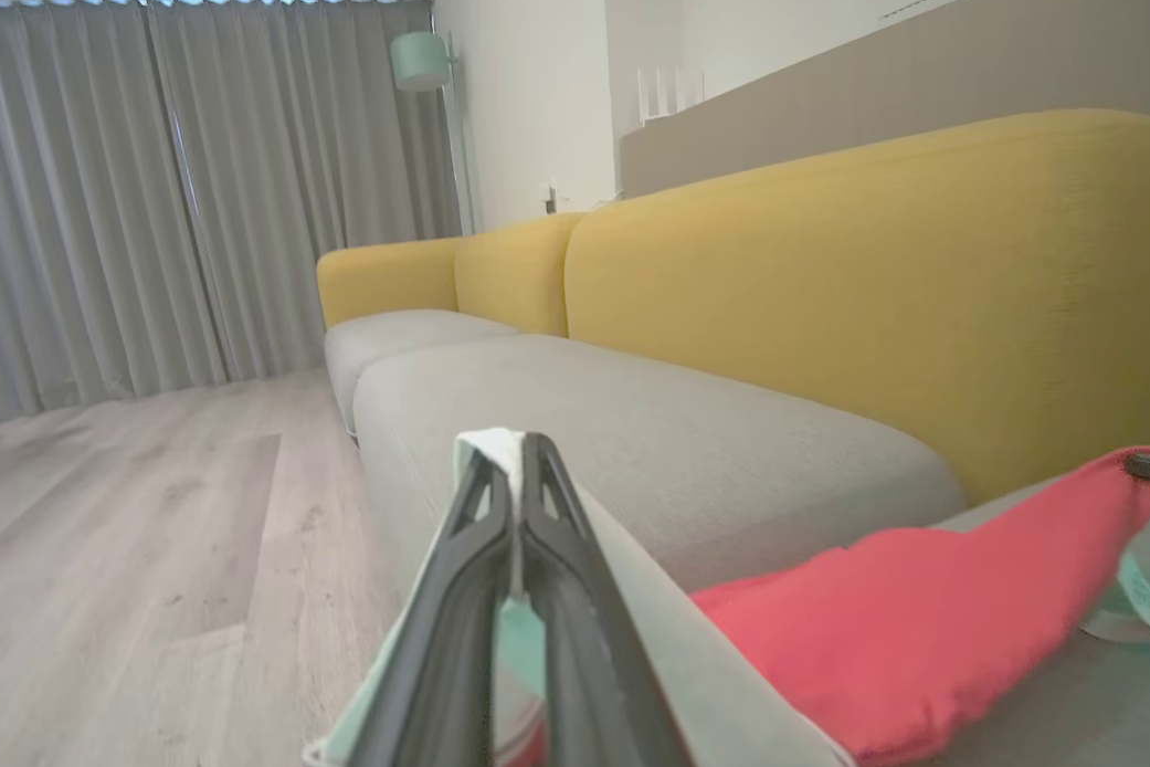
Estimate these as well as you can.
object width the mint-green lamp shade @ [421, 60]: 0.31 m
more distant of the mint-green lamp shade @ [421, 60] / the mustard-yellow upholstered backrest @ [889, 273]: the mint-green lamp shade
